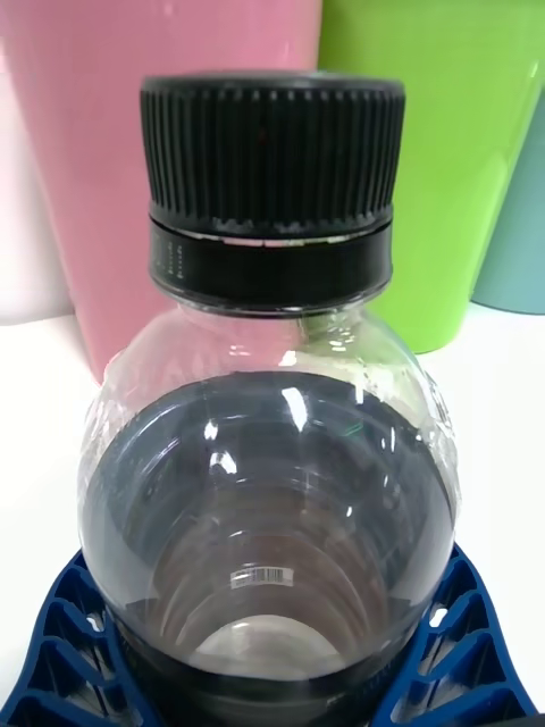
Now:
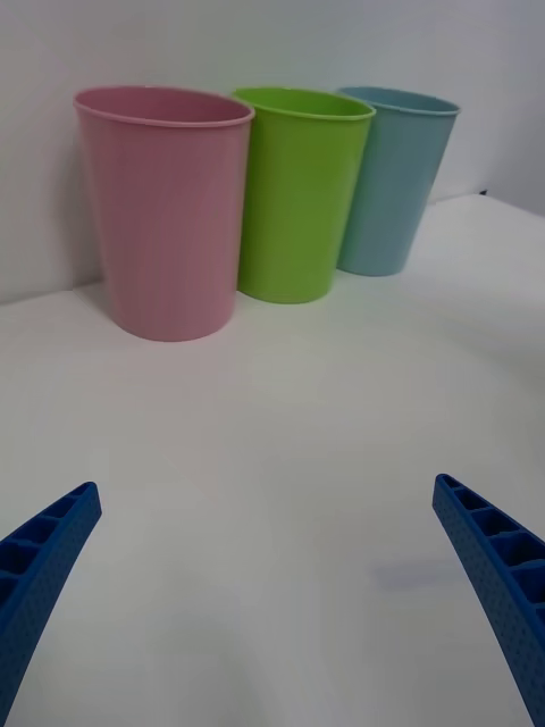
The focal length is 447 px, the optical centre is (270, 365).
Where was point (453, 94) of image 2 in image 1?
out of view
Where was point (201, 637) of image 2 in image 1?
out of view
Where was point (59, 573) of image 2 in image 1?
on the gripper
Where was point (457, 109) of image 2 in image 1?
out of view
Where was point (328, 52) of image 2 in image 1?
out of view
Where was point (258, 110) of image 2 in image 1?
out of view
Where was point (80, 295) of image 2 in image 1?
[64, 328]
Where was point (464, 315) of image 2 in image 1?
out of view
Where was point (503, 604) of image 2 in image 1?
on the gripper
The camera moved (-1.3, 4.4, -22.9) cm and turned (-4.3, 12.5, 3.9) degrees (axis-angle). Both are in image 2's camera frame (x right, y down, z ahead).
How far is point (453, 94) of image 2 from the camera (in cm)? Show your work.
Match in image 1: out of view, so can't triangulate
Estimated depth ≈ 77.0 cm
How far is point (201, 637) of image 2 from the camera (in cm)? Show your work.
Match in image 1: out of view, so can't triangulate
Estimated depth ≈ 26.5 cm
